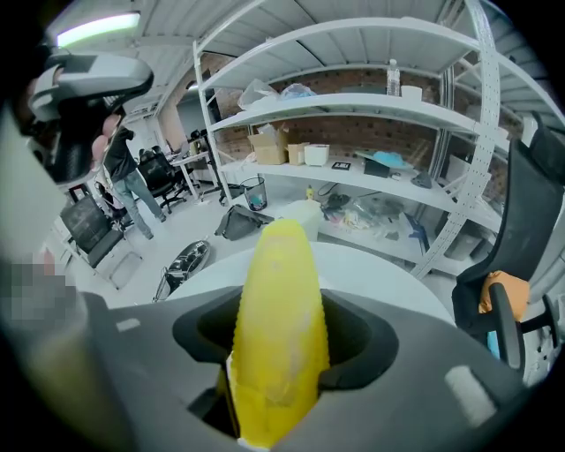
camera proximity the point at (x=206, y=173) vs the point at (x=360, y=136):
the point at (x=360, y=136)
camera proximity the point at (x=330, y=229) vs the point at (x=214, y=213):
the point at (x=330, y=229)
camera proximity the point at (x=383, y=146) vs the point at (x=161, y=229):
the point at (x=383, y=146)
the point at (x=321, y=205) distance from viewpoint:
114.5 centimeters
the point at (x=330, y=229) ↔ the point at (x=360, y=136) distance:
84.5 centimeters
